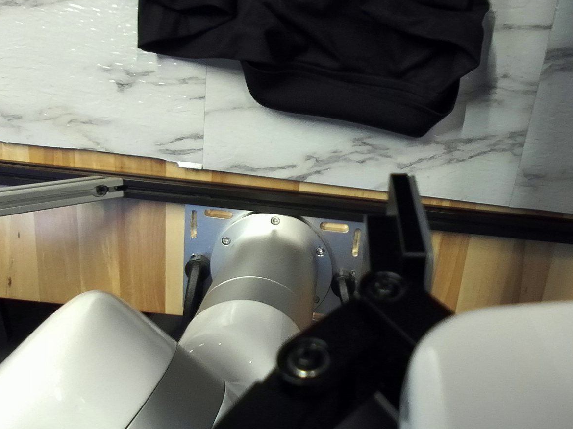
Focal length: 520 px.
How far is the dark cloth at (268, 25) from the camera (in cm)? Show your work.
Physical size ≈ 29.3 cm
Endpoints: (138, 25), (481, 25)
Apparent size = 481 − 138 = 343 px
Distance = focal length × physical size / apparent size = 520 × 29.3 / 343 = 44.4 cm
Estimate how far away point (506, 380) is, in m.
0.069
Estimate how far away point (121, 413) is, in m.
0.236
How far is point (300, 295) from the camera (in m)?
0.407
